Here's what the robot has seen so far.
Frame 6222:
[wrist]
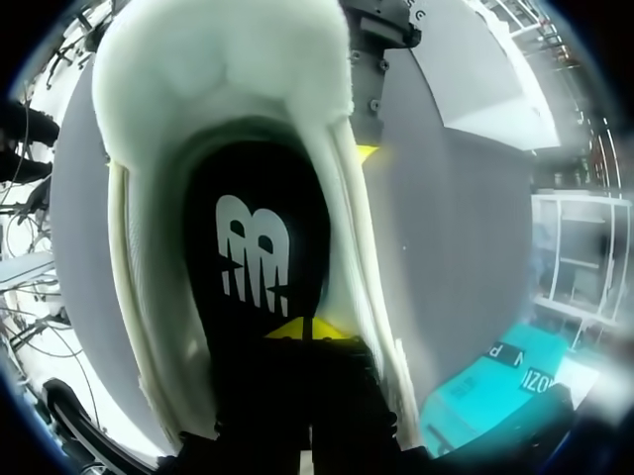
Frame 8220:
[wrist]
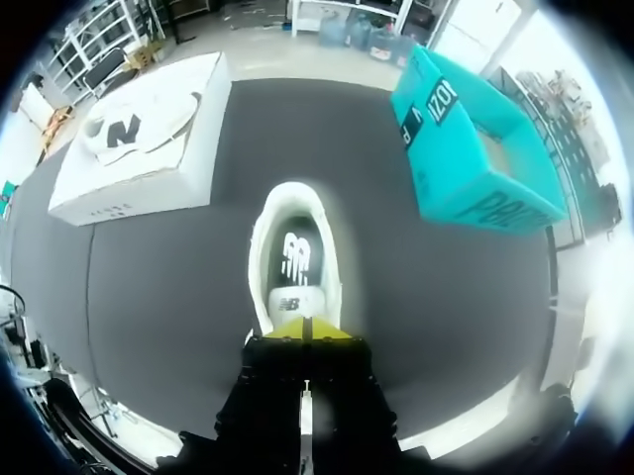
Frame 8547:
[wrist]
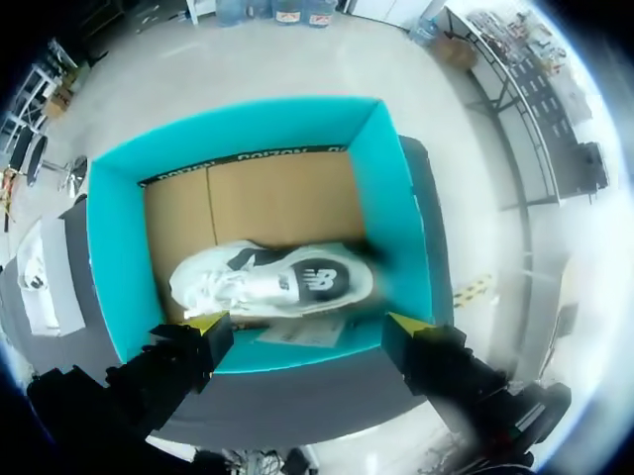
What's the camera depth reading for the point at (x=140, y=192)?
About 27.8 centimeters.
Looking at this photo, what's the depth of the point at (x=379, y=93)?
About 122.6 centimeters.
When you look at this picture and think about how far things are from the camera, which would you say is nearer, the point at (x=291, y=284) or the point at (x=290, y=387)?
The point at (x=291, y=284).
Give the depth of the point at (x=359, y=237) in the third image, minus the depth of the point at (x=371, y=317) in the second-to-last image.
9.0 centimeters.
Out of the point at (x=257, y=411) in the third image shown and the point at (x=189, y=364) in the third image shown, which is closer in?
The point at (x=189, y=364) in the third image shown.
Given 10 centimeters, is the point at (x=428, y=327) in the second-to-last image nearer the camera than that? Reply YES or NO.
NO.
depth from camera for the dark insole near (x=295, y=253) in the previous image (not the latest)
About 22.6 centimeters.
